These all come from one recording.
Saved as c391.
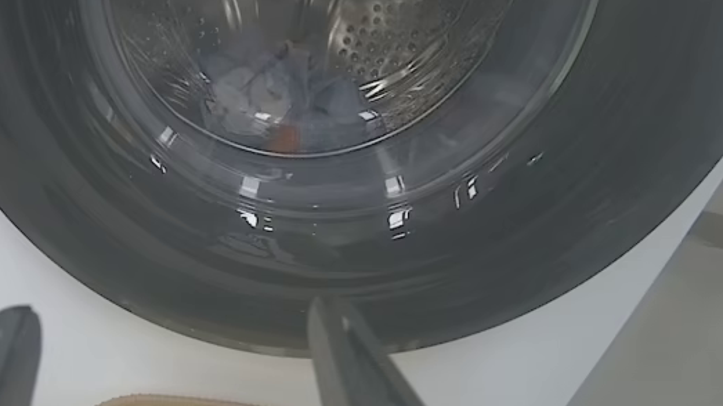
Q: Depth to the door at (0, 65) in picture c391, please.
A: Roughly 348 mm
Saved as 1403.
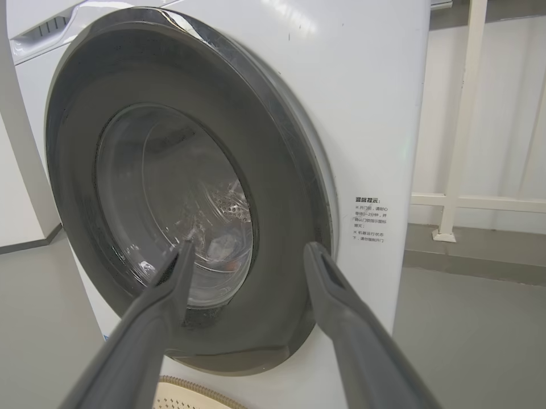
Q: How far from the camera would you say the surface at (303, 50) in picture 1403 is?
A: Roughly 241 mm
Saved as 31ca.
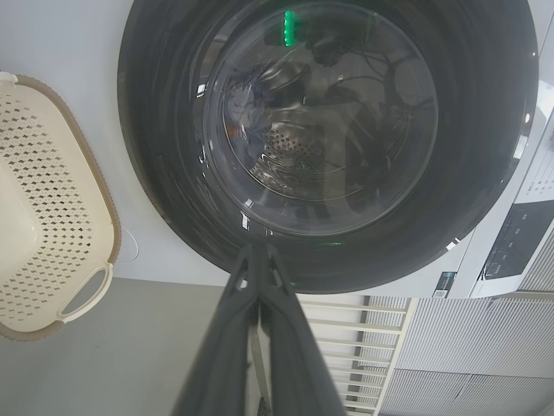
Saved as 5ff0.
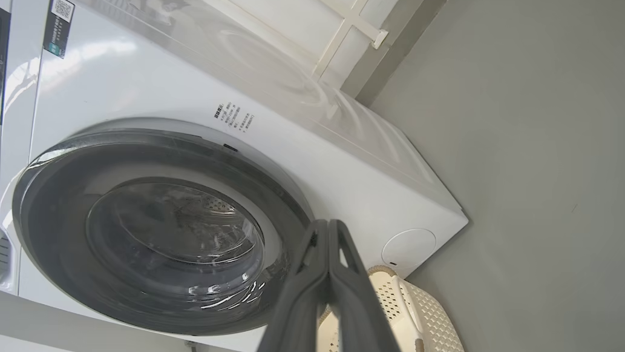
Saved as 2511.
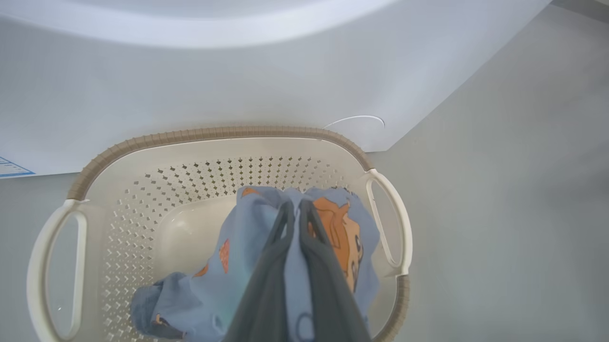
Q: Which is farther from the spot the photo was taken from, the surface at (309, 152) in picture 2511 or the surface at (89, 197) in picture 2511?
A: The surface at (309, 152) in picture 2511
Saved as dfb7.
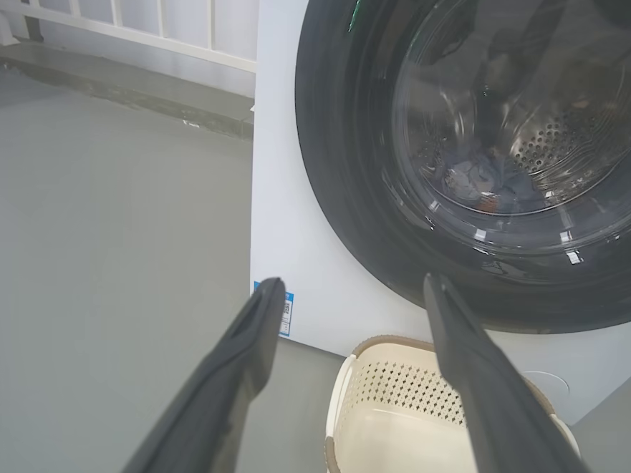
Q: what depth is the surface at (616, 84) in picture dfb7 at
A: Roughly 288 mm
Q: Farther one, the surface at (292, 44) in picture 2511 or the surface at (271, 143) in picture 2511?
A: The surface at (271, 143) in picture 2511
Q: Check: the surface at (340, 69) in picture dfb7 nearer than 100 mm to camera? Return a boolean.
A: False
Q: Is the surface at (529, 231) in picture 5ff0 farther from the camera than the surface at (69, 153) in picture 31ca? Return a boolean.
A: True
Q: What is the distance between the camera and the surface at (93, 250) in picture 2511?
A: Roughly 203 mm
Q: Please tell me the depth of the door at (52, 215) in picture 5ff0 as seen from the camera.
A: Roughly 408 mm
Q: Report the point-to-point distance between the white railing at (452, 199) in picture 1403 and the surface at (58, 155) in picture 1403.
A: Roughly 1050 mm
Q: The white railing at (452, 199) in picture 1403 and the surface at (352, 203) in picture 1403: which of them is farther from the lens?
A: The white railing at (452, 199) in picture 1403
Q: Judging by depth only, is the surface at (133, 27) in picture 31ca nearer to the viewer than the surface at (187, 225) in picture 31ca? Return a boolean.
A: True
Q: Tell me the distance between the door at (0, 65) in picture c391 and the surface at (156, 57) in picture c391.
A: Roughly 99 mm
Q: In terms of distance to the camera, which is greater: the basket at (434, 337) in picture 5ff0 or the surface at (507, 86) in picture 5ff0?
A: The surface at (507, 86) in picture 5ff0
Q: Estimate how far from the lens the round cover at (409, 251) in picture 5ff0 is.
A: Roughly 553 mm
